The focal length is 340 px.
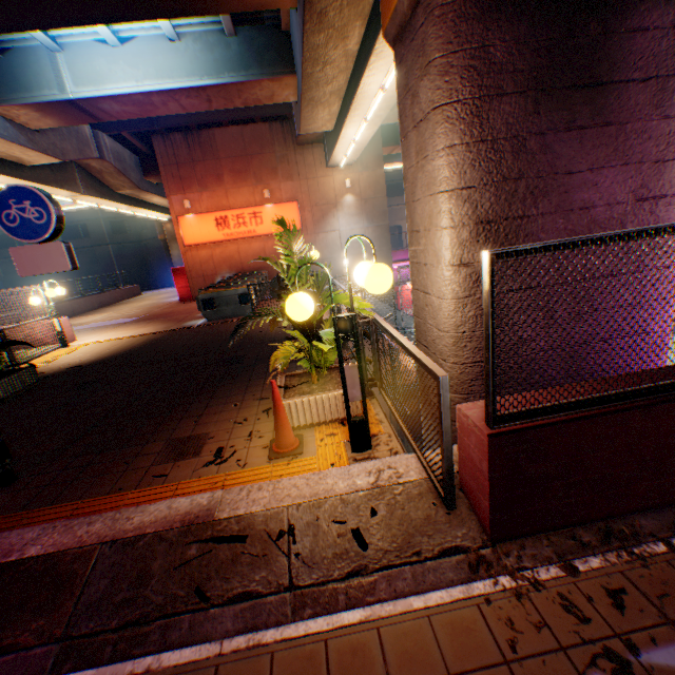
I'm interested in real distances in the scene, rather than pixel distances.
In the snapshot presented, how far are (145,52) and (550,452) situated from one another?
14824mm

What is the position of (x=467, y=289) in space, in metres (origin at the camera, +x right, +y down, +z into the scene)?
(1.48, -0.54, 3.83)

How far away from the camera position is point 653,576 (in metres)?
2.28

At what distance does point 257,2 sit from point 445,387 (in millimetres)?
9864

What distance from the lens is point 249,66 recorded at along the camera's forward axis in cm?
1102

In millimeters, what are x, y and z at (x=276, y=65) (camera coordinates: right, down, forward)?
(-1993, -8927, 11094)

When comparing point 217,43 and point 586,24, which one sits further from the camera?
point 217,43

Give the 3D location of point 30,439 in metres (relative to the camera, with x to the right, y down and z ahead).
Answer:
(-4.72, 1.56, 5.18)

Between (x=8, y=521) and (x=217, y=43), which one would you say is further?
(x=217, y=43)

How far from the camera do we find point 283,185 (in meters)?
19.0

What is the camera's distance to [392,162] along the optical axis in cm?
2773

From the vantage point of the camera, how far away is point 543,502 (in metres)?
2.57

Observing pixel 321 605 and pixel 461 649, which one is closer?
pixel 461 649

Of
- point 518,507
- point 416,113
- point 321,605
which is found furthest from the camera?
point 416,113

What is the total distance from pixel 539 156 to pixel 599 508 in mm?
3348

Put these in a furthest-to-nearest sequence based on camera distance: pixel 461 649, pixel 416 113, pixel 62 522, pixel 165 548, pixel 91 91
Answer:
pixel 91 91, pixel 416 113, pixel 62 522, pixel 165 548, pixel 461 649

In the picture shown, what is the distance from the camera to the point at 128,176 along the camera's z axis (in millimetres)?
19031

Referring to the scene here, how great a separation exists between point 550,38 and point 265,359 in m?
6.48

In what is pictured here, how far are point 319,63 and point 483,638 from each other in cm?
1153

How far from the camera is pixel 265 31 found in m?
10.8

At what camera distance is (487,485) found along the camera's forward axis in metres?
2.48

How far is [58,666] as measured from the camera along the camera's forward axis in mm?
2240

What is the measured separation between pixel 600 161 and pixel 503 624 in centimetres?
435
